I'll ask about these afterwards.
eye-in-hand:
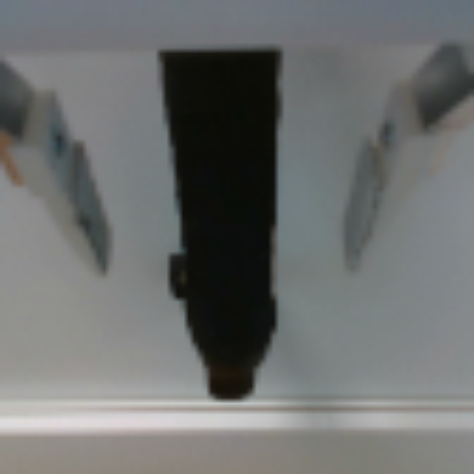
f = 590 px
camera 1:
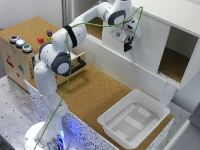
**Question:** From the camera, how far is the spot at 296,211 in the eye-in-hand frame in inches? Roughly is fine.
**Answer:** About 14 inches from the camera.

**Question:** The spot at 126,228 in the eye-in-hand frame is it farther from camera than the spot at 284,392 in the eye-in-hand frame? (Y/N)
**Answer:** N.

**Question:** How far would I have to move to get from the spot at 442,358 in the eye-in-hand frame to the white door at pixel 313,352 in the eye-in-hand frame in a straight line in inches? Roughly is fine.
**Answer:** Roughly 4 inches.

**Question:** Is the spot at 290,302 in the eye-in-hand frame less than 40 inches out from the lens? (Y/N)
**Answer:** Y.

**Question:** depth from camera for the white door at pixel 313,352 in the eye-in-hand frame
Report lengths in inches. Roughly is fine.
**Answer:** 18 inches, roughly.

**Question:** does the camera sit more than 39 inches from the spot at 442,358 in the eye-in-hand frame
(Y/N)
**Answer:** N.

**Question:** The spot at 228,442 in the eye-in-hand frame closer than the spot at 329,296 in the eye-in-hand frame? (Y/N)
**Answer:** N.

